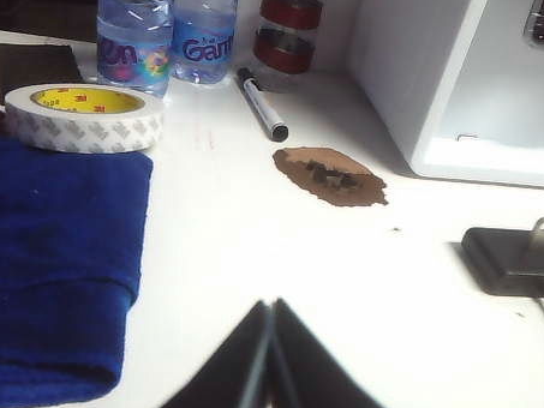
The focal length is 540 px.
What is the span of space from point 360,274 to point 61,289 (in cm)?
18.7

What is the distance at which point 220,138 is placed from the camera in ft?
1.581

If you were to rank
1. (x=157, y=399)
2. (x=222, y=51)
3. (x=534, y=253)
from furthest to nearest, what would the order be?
1. (x=222, y=51)
2. (x=534, y=253)
3. (x=157, y=399)

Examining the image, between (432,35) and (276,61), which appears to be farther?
(276,61)

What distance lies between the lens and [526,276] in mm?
346

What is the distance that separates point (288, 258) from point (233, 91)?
0.254 metres

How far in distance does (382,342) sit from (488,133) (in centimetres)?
27.4

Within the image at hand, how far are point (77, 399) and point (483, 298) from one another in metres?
0.254

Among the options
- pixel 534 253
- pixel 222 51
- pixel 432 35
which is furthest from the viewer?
pixel 222 51

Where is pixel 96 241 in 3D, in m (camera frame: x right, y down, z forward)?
(-0.097, 0.021, 0.302)

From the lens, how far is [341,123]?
1.762ft

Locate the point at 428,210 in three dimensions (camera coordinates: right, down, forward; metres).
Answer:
(0.125, 0.005, 0.438)

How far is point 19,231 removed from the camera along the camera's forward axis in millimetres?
294

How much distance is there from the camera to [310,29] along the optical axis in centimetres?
56.4

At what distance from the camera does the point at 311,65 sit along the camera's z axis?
0.643 meters

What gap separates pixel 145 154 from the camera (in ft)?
1.448

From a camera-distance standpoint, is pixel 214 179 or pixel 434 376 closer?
pixel 434 376

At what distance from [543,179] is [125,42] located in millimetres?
391

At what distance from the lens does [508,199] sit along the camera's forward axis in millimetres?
472

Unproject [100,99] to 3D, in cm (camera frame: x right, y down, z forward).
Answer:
(-14.0, -8.6, 44.0)

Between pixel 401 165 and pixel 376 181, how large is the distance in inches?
1.74

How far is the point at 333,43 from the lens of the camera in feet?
2.070

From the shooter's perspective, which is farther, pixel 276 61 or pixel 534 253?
pixel 276 61
